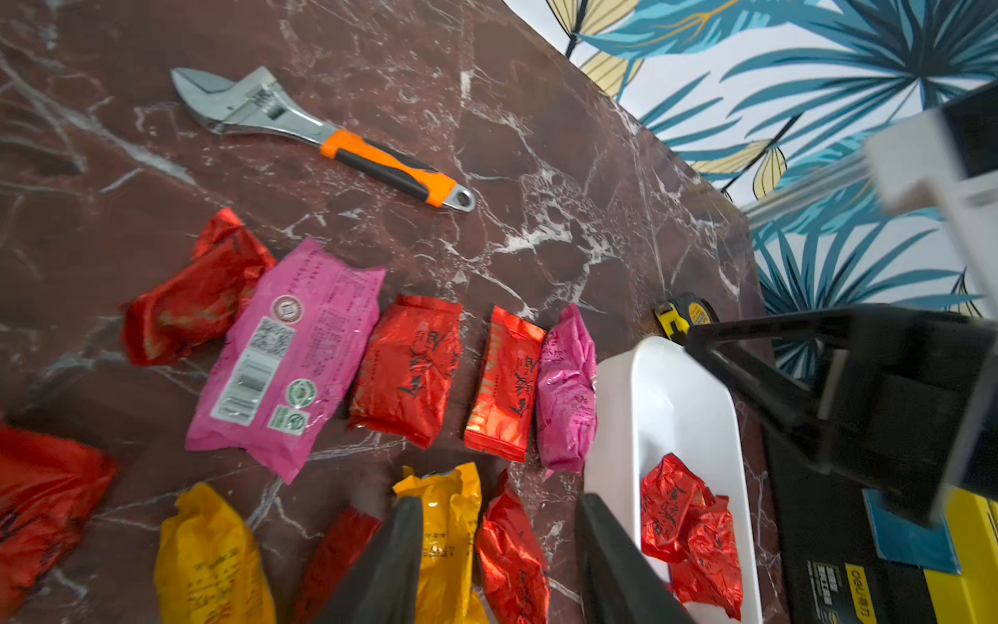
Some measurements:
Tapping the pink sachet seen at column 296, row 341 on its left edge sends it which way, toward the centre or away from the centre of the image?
toward the centre
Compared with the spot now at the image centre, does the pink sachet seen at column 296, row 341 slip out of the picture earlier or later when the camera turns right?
earlier
